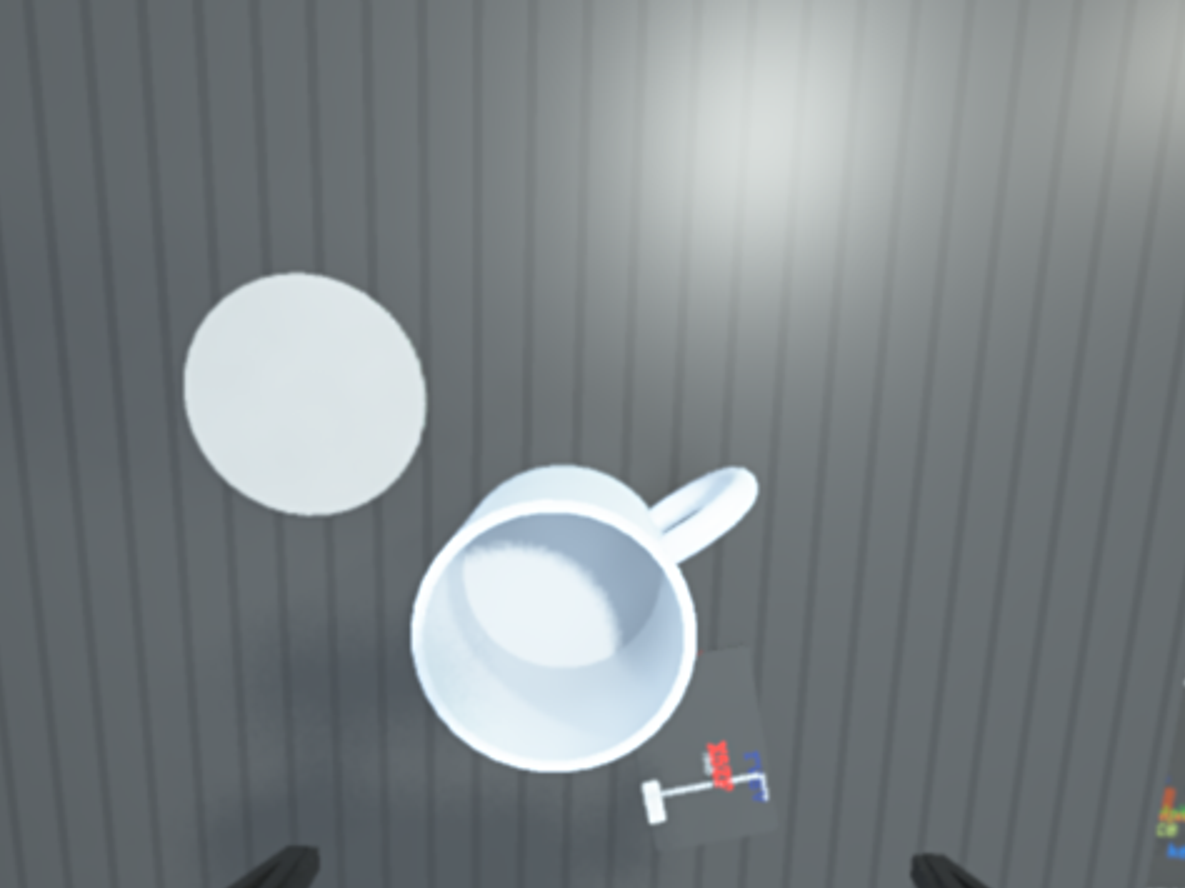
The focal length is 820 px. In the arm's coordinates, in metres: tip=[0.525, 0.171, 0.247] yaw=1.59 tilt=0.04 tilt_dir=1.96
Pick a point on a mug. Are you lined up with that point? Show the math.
Mug: at (566, 614)
Where the gripper would land: (600, 596)
Gap right in the picture ≈ -0.014 m
Gap up in the picture ≈ -0.008 m
Picture right, in the arm's axes = (cos(yaw), sin(yaw)) = (cos(1.59), sin(1.59)) = (-0.019, 1.000)
Picture up, in the arm's axes = (-sin(yaw), cos(yaw)) = (-1.000, -0.019)
Move = gap right * picture right + gap up * picture up = -0.014 * (-0.019, 1.000) + (-0.008) * (-1.000, -0.019) = (0.008, -0.014) m
Target = tip + move = (0.525, 0.171) + (0.008, -0.014) = (0.533, 0.157) m
Length of the move = sqrt(0.008^2 + (-0.014)^2) = 0.016 m
Lined up (within 0.02 m)? 0.016 < 0.02, so yes
